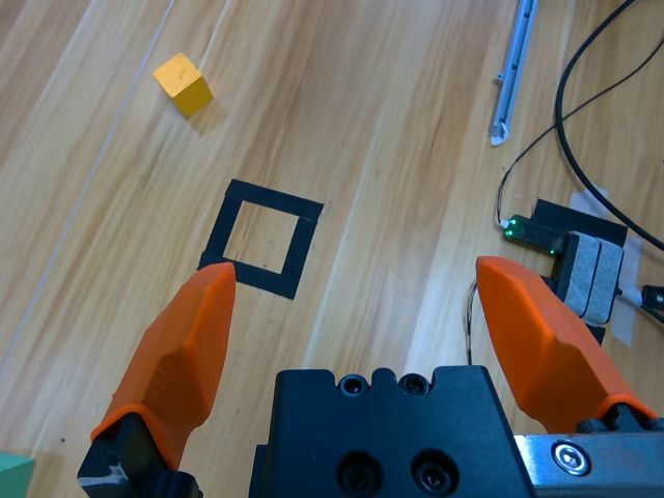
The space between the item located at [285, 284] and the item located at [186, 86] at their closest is 89 mm.
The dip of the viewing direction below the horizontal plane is 76°.
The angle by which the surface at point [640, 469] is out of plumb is 52°.
